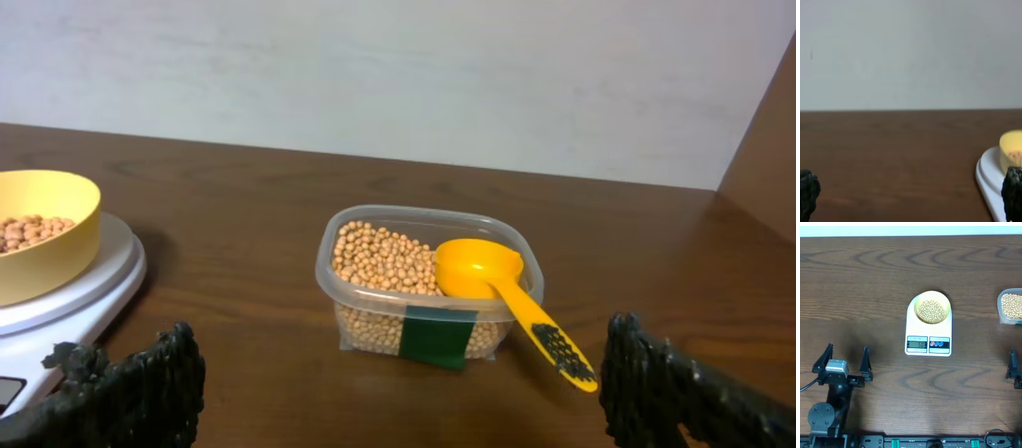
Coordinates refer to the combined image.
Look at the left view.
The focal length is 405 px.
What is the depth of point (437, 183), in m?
0.564
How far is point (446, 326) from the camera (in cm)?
26.7
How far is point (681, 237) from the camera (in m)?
0.517
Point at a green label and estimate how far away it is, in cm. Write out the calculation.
Pixel: (440, 337)
Edges: (403, 329), (468, 342)
Apparent size = √((468 - 403)² + (342 - 329)²) = 66 px
Physical size ≈ 4.6 cm
Distance = focal length × physical size / apparent size = 405 × 4.6 / 66 = 28.2 cm
